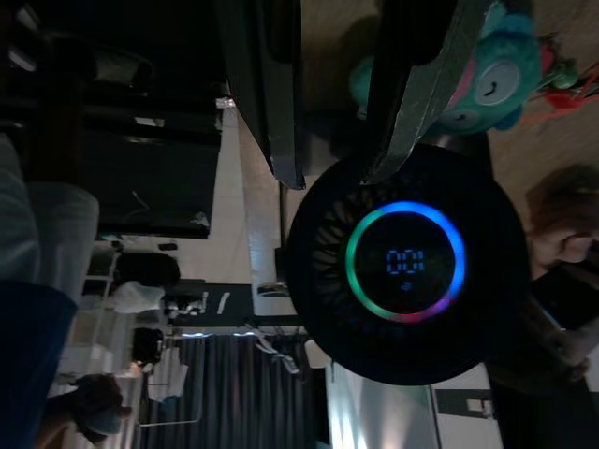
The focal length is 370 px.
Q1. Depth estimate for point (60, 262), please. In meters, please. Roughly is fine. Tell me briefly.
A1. The depth of point (60, 262) is 0.75 meters.

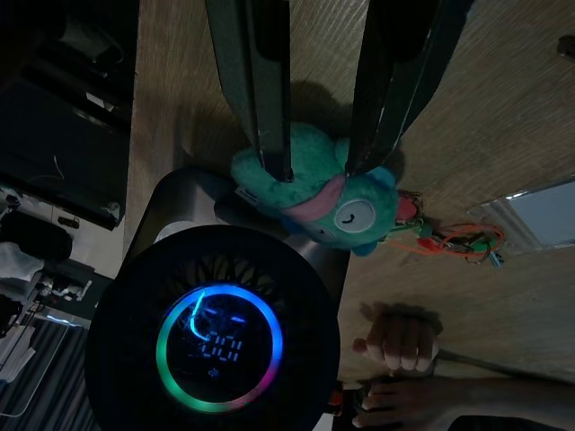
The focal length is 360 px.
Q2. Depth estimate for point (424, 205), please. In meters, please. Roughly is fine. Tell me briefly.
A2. The depth of point (424, 205) is 0.22 meters.

